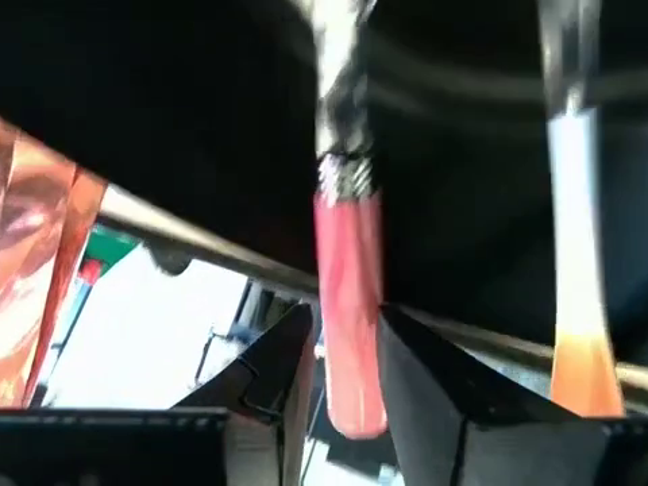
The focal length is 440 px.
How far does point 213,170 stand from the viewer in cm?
12.6

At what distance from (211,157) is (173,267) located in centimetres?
44.0

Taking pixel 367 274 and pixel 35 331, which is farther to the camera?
pixel 35 331

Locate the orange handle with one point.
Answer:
(579, 358)

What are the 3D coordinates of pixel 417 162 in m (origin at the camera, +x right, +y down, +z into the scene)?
(0.028, -0.024, 0.132)

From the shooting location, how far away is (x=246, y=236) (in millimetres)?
136

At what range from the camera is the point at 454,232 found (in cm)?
13.3

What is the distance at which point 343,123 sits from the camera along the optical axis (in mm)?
117

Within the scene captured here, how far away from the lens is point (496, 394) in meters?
0.063

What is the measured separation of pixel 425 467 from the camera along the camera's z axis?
0.076 meters

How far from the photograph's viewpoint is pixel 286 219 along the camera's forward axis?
5.46 inches

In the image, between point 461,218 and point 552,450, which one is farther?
point 461,218

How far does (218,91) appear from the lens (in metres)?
0.116

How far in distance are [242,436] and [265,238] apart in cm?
10.2

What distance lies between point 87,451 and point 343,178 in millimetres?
92

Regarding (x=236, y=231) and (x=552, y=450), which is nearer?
(x=552, y=450)

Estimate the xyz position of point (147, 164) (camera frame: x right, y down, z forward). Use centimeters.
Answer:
(-4.8, -2.2, 11.8)

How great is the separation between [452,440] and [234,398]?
3.2cm
